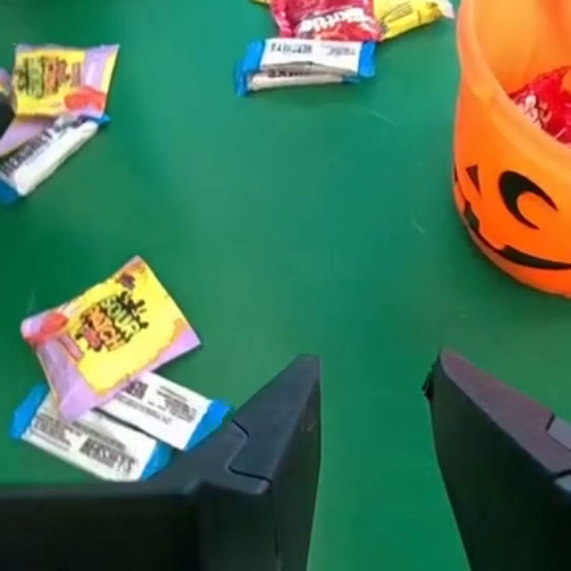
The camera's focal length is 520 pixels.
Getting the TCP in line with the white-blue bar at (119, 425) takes 5.0 inches left and 4.4 inches down.
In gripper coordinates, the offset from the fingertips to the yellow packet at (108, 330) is 5.6 inches left, 2.9 inches down and 7.0 inches forward.
